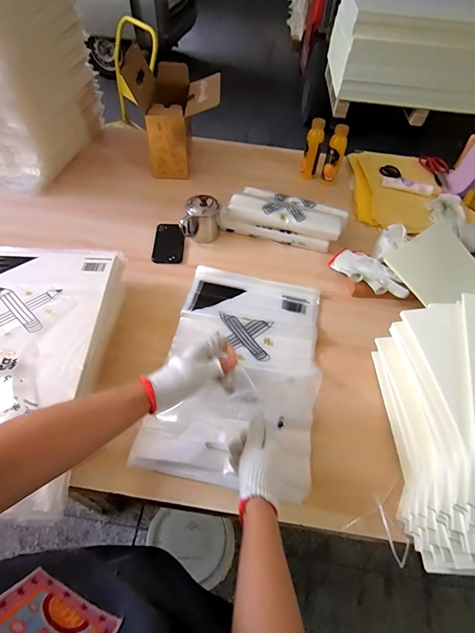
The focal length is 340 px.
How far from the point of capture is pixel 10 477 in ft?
1.09

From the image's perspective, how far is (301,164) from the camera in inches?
44.58

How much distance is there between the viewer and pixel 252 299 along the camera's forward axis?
2.551 ft

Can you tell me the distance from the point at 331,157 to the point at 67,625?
3.667 ft

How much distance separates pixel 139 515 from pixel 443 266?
122.9 cm

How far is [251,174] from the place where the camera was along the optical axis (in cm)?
109.1

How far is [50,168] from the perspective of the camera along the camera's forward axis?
0.97m

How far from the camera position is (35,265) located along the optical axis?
682 mm

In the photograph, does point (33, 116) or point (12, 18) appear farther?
point (33, 116)

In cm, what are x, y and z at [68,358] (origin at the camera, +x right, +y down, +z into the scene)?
(-27.5, 6.8, 55.5)

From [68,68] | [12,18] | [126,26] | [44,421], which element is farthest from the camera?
[126,26]

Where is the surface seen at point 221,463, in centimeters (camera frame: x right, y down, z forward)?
(-2.6, 24.0, 55.6)

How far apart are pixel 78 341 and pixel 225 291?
13.25 inches

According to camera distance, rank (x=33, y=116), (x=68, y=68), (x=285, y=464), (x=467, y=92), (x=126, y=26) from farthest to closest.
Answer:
(x=126, y=26), (x=467, y=92), (x=68, y=68), (x=33, y=116), (x=285, y=464)

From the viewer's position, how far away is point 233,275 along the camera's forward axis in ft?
2.67

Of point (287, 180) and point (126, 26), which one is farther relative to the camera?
point (126, 26)

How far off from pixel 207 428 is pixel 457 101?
2.13m

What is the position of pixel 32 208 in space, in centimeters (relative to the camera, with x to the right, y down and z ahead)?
(-57.1, -30.0, 94.8)

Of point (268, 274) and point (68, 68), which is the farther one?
point (68, 68)

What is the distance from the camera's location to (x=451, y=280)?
83.8 centimetres

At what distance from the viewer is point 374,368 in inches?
26.84

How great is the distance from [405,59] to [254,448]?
2043 millimetres

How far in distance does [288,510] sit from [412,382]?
286 mm
